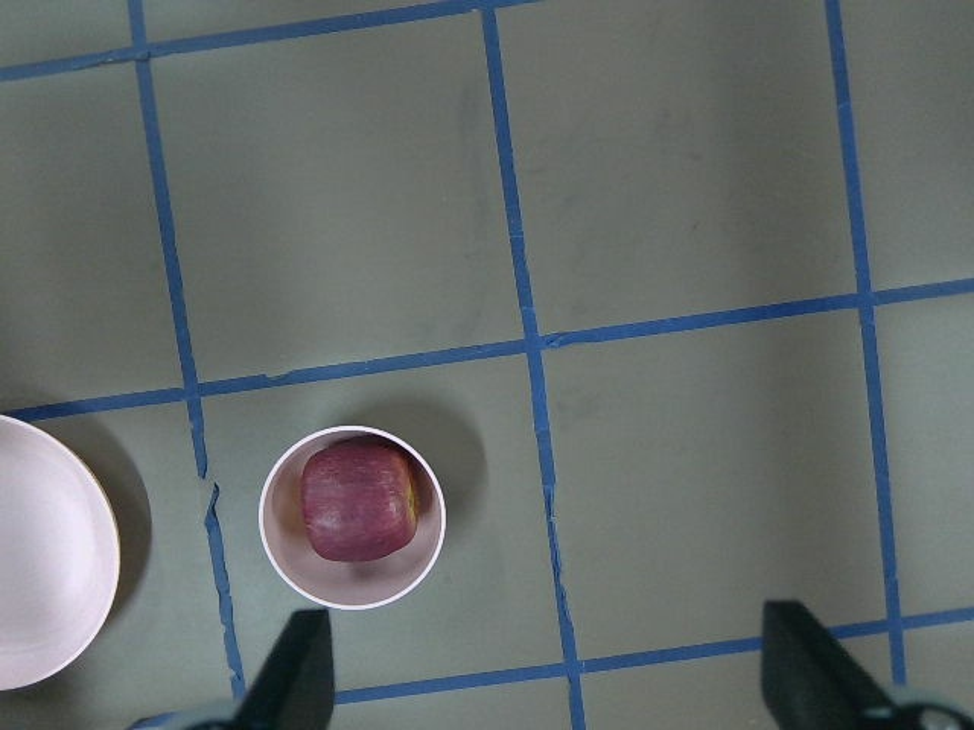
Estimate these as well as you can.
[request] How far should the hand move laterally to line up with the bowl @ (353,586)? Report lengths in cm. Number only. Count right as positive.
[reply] -10.9
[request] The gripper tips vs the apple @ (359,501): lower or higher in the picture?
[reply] lower
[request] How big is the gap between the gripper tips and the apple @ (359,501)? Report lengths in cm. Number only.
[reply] 31.8
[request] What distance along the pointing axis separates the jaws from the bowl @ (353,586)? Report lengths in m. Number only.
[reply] 0.316
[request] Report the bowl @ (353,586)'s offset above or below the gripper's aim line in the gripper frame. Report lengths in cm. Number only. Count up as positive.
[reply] -12.8
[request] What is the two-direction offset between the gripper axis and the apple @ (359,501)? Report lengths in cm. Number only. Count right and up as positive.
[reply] -10.0, -6.1
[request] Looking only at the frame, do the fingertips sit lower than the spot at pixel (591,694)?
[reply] no
